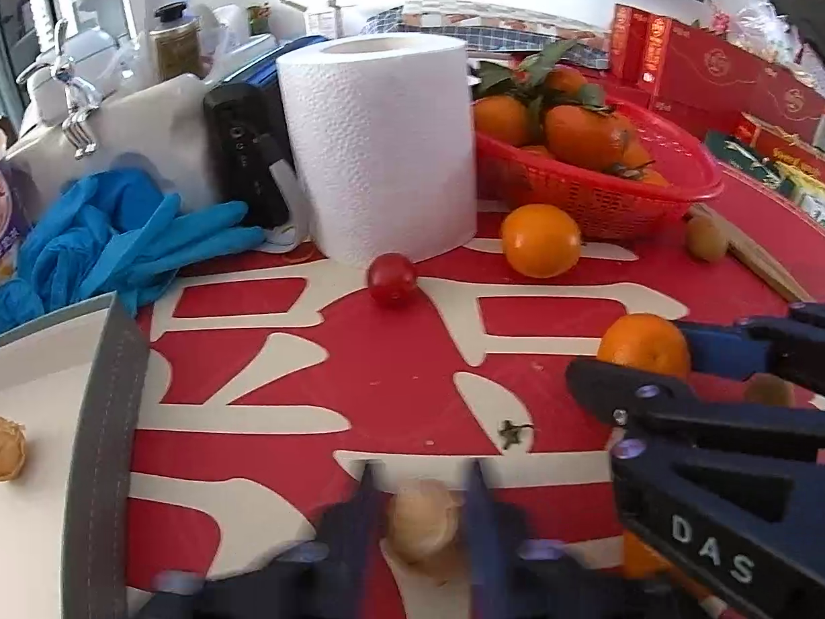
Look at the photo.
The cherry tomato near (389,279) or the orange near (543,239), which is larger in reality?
The orange.
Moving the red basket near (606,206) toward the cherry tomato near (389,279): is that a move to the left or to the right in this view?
Left.
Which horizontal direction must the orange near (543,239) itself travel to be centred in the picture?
Left.
